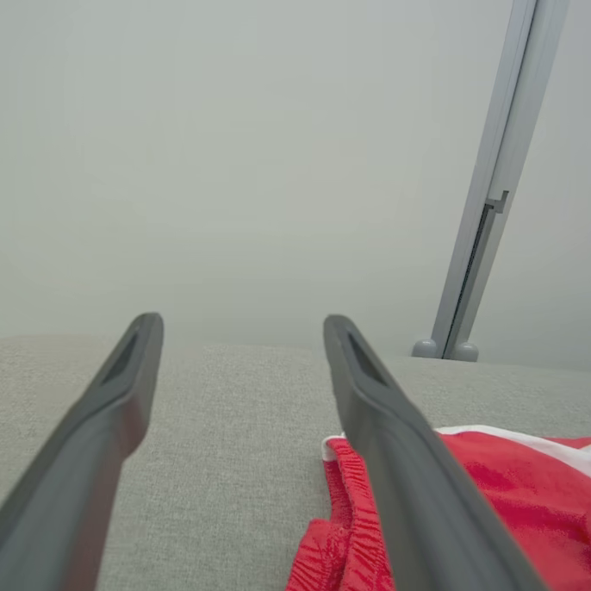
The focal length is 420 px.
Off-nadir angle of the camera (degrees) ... 68
